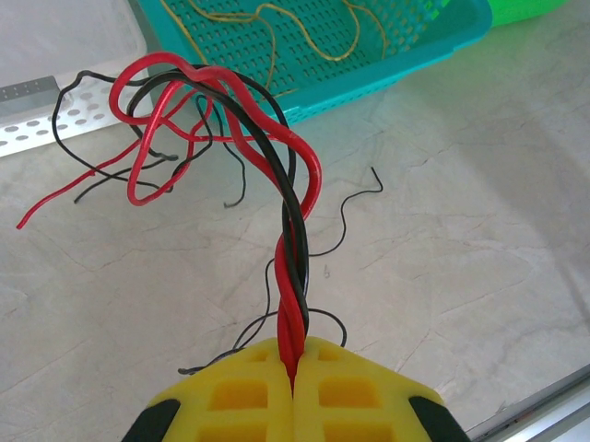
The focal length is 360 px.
Which is farther away in this picture, the spot at (503, 421) or the spot at (506, 47)? Tell me briefly.

Probably the spot at (506, 47).

Is the camera closer to the spot at (318, 381) than to the spot at (64, 317)? Return a boolean.

true

Depth reading at the spot at (277, 75)? Tell me briefly.

14.2 in or so.

What's the distance from my viewpoint to the spot at (491, 357)? Tell me briefly.

12.7 in, roughly.

Checking: how far is the spot at (441, 235) from my camera right now? Tell me briefly.

The depth is 13.7 in.

Could you work out the distance between the spot at (491, 357) and the spot at (64, 317)? Tell me briefly.

Best guess: 14.1 in.

